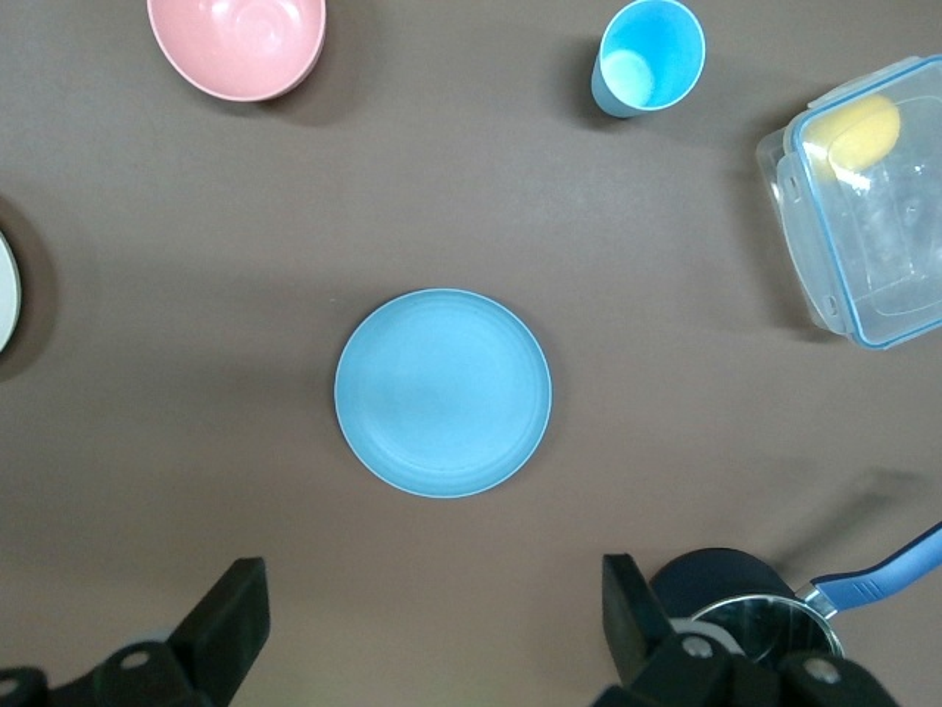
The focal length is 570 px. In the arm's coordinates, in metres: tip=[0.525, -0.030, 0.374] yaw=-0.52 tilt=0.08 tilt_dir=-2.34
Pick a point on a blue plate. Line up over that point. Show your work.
Blue plate: at (443, 389)
Where the gripper would land: (467, 340)
Gap right in the image ≈ -0.022 m
Gap up in the image ≈ -0.047 m
Image right, in the arm's axes = (cos(yaw), sin(yaw)) = (cos(-0.52), sin(-0.52)) = (0.868, -0.497)
Image up, in the arm's axes = (-sin(yaw), cos(yaw)) = (0.497, 0.868)
Move = gap right × image right + gap up × image up = -0.022 × (0.868, -0.497) + (-0.047) × (0.497, 0.868) = (-0.042, -0.030) m
Target = tip + move = (0.525, -0.030) + (-0.042, -0.030) = (0.483, -0.060) m
Distance to move = √((-0.042)² + (-0.030)²) = 0.052 m
Lined up before the move (within 0.02 m)? 0.052 ≥ 0.02, so no
